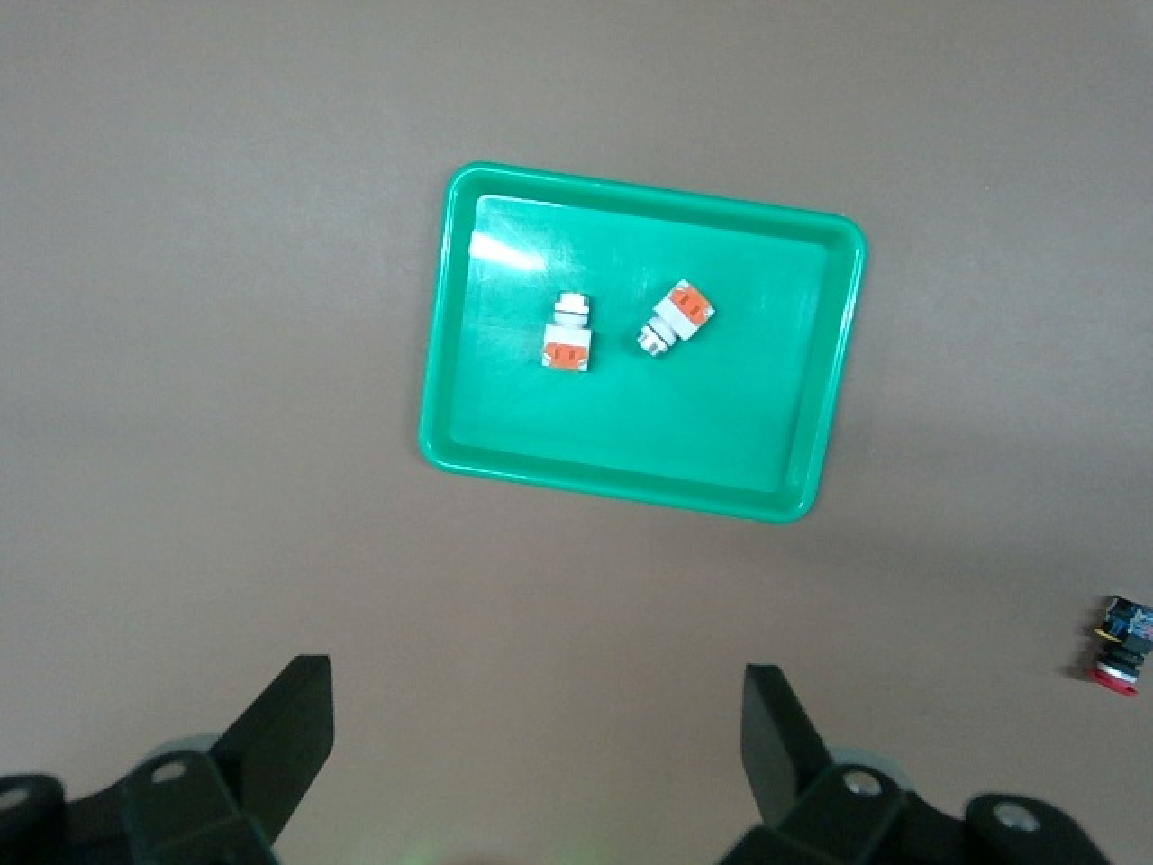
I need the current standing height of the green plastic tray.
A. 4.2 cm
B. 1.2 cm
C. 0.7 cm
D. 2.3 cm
D
